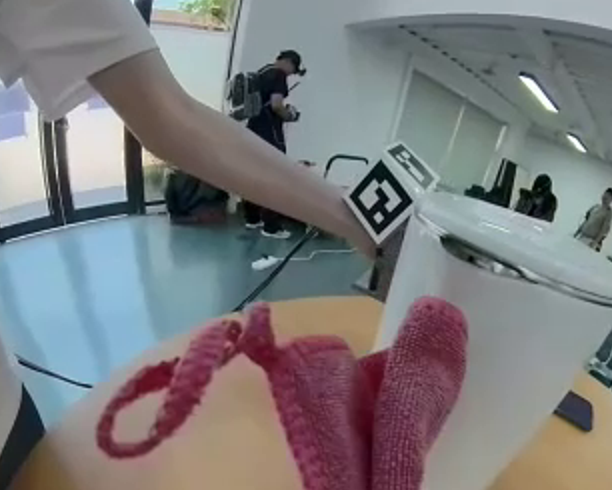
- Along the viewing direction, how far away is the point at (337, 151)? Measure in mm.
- About 4291 mm.
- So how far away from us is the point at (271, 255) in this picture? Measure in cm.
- Maybe 281.1 cm.
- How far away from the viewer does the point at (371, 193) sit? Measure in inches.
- The camera is 11.8 in from the point at (371, 193).
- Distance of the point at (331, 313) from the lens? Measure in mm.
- 529 mm from the camera.
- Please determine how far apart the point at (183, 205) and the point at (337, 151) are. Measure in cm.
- It comes to 212.0 cm.
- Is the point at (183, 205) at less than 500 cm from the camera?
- Yep
